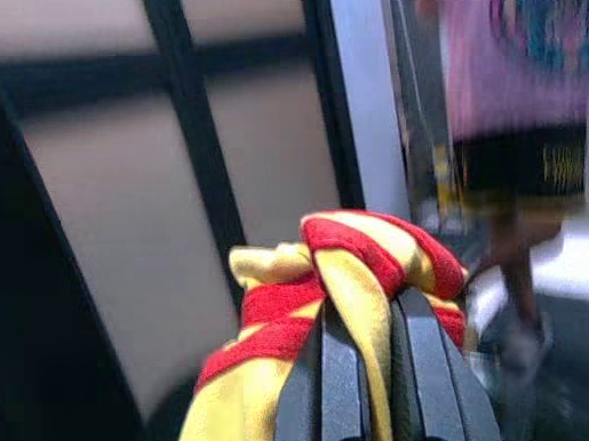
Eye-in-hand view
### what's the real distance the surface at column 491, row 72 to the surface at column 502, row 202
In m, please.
0.300 metres

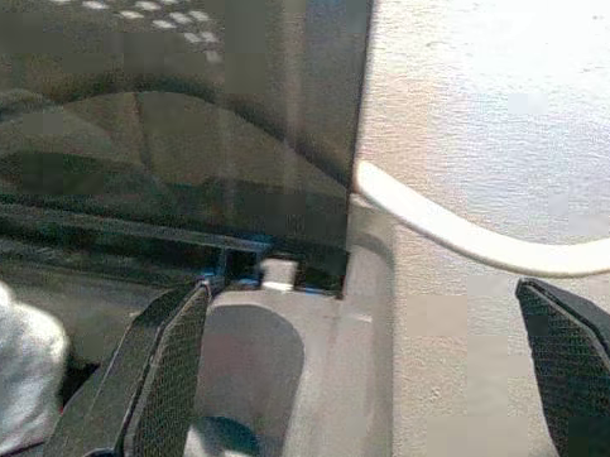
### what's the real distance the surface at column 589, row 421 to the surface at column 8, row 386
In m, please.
0.270 metres

